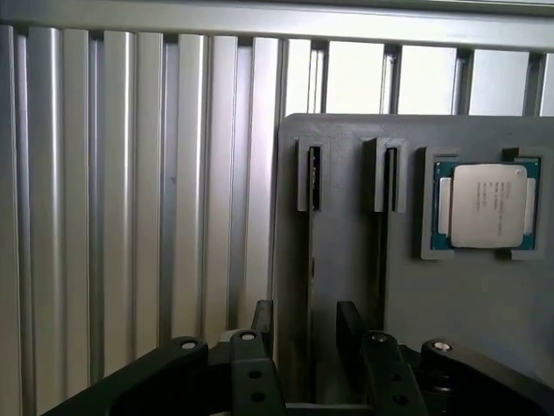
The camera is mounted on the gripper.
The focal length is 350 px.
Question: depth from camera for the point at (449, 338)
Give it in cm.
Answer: 19.1

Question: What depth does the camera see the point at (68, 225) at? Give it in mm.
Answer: 194

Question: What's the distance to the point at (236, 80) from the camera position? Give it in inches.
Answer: 7.5

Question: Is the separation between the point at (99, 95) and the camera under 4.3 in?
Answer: no

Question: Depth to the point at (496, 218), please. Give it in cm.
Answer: 17.2

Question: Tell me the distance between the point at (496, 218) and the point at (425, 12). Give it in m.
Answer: 0.118

